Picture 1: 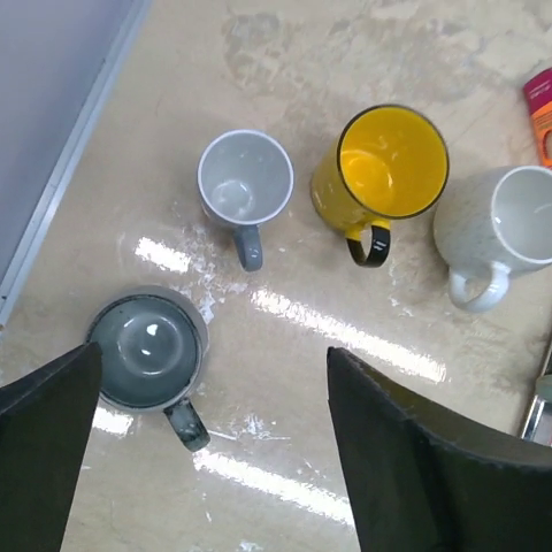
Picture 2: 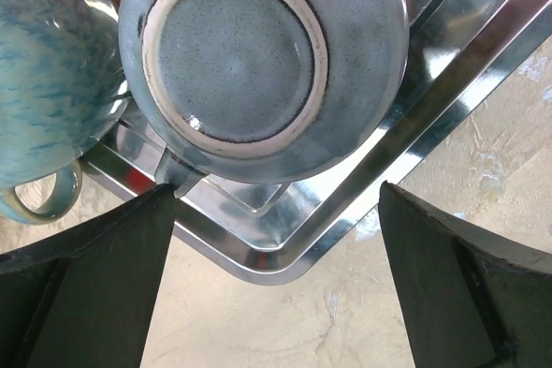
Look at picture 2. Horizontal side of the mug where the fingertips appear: right
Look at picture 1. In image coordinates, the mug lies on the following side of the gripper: right.
